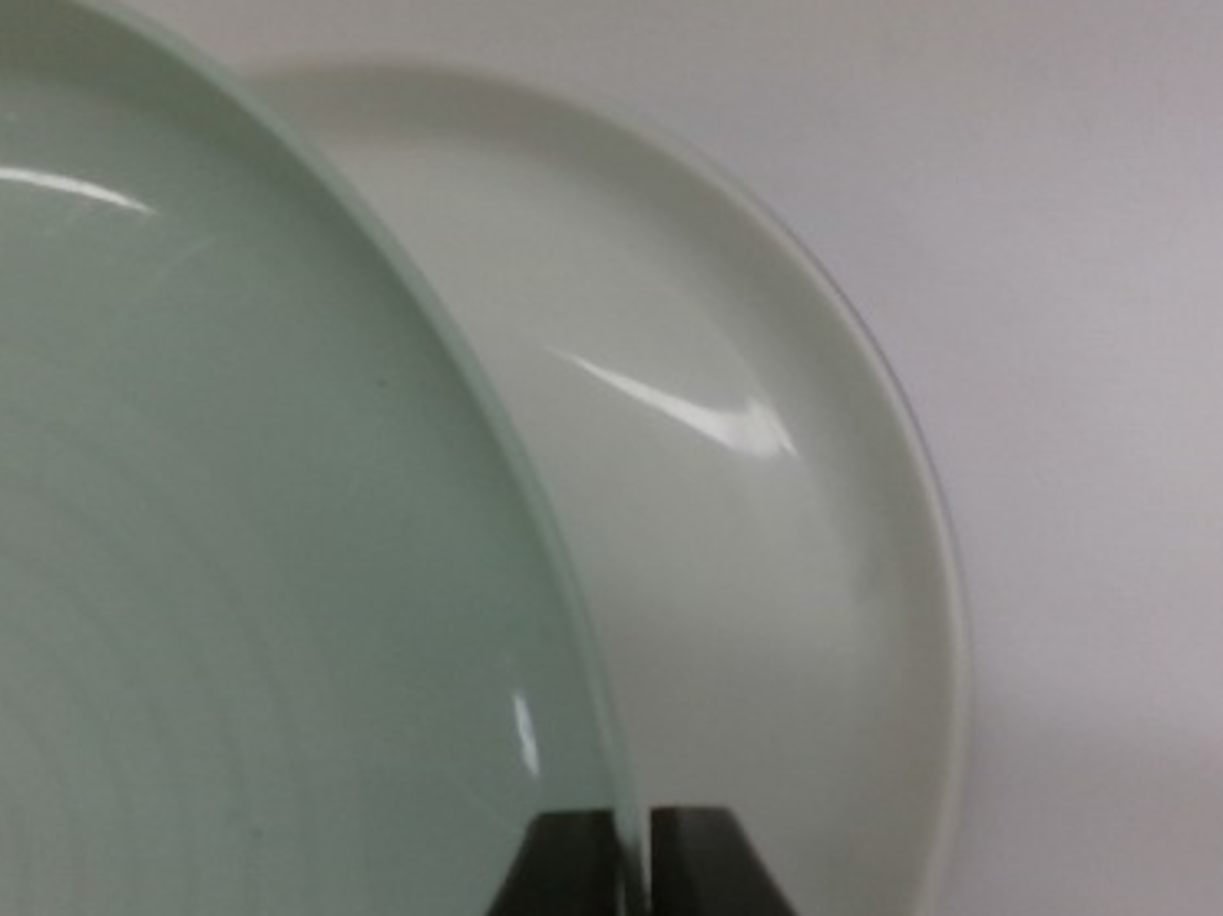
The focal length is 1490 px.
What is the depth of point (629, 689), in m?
0.223
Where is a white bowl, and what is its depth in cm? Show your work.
Pixel: (801, 557)
Opposite edges: (487, 76), (931, 881)
Apparent span = √((931 − 487)² + (881 − 76)²) = 919 px
True span ≈ 13.4 cm
Distance from the camera = focal length × true span ÷ apparent span = 1490 × 13.4 ÷ 919 = 21.7 cm
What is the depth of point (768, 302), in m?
0.216
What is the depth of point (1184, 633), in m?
0.205
